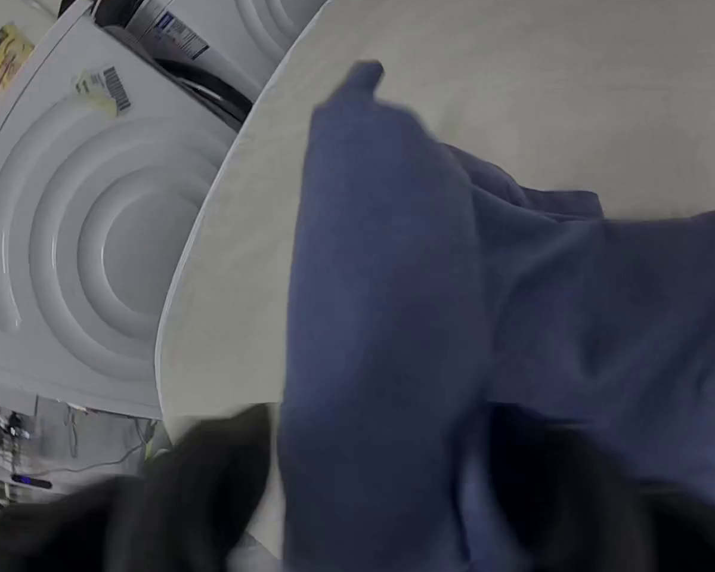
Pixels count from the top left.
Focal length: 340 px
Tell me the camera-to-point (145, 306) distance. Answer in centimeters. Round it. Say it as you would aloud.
Forty-nine centimetres.
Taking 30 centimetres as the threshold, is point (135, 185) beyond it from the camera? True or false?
True.
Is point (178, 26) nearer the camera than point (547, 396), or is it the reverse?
Point (547, 396).
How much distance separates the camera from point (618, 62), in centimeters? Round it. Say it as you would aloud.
Sixteen centimetres.
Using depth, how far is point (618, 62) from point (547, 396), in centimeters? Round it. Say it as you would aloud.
Twenty-three centimetres.
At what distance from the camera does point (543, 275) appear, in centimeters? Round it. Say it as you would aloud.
Fifteen centimetres.
